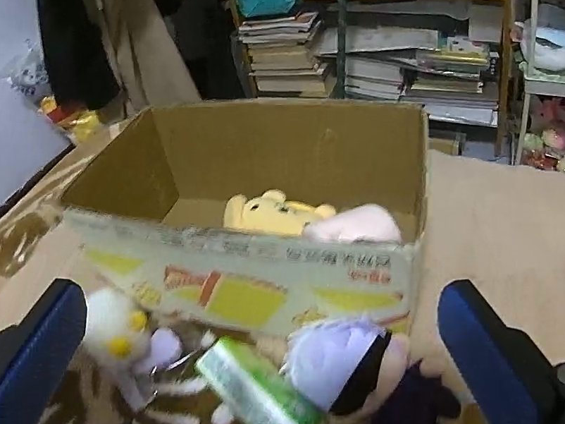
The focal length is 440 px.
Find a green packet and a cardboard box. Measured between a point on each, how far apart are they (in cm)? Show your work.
Green packet: pixel (265, 403), depth: about 21.3 cm
Cardboard box: pixel (144, 205), depth: about 39.6 cm
Difference across the image: about 14.4 cm
Depth difference = 39.6 - 21.3 = 18.3 cm
Straight-line distance = sqrt(difference across the image^2 + depth difference^2) = sqrt(14.4^2 + 18.3^2) = 23.3 cm
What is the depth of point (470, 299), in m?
0.092
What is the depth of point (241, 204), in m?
0.364
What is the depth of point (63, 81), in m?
1.085
